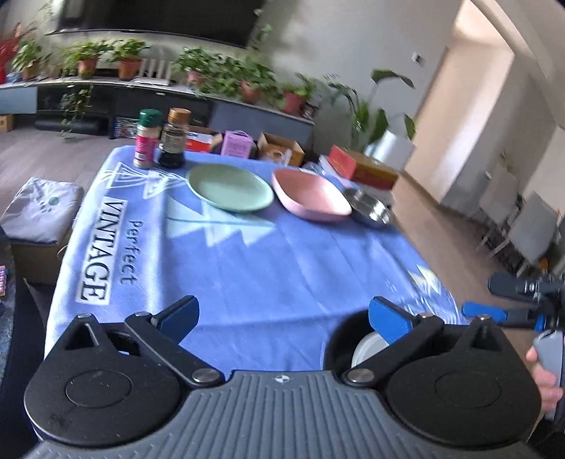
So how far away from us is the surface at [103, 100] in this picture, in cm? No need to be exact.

Approximately 112 cm.

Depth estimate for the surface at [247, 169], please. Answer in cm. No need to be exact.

About 45 cm.

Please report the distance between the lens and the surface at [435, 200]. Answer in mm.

Looks like 2505 mm.

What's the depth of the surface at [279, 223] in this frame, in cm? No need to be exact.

36 cm, roughly.

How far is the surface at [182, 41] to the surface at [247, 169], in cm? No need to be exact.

They're about 136 cm apart.

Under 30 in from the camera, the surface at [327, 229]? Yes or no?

yes

